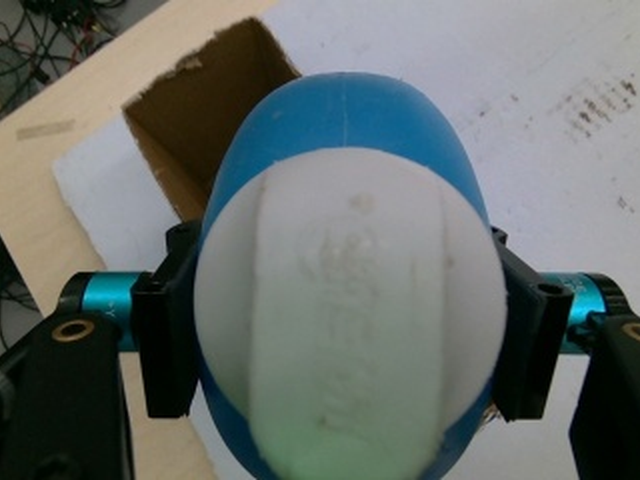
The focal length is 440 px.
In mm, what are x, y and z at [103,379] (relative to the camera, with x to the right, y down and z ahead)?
(-30, 19, 58)

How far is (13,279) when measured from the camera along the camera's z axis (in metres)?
1.128

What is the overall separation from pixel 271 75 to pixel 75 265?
0.291 m

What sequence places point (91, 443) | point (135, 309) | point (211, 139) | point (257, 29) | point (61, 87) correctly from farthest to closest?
1. point (61, 87)
2. point (211, 139)
3. point (257, 29)
4. point (135, 309)
5. point (91, 443)

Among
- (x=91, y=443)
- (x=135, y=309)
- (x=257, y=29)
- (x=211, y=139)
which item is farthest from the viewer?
(x=211, y=139)

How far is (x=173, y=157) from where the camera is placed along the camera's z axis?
0.301 metres

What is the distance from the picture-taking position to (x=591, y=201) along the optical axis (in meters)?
0.384

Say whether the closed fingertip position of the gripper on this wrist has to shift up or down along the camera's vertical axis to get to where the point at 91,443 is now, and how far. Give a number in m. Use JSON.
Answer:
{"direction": "down", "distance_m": 0.016}

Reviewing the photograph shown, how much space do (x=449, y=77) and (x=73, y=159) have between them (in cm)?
37.5

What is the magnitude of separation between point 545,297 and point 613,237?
0.365 m

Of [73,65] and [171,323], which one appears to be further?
[73,65]

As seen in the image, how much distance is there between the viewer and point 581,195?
386mm

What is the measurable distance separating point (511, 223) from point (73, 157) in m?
0.422

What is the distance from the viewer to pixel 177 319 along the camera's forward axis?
3.15 inches

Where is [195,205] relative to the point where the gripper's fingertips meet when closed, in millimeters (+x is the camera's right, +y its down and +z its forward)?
(-87, -31, 174)

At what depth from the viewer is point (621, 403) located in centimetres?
6.5

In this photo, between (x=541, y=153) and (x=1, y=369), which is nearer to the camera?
(x=1, y=369)

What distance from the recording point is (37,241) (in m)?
0.429

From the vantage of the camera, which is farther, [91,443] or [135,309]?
[135,309]

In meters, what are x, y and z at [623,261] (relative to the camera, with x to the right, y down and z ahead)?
(0.252, 0.018, 0.376)

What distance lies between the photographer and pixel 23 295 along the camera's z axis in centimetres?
112.5

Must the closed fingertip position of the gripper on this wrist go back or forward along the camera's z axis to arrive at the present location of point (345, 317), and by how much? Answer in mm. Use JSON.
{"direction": "back", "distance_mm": 57}

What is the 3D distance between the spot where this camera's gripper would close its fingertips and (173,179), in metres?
0.185

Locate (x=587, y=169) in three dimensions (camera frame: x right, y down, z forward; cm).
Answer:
(23.0, -6.1, 38.8)

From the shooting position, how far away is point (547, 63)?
40.4 cm

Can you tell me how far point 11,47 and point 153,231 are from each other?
1.261 metres

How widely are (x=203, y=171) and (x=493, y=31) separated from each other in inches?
11.71
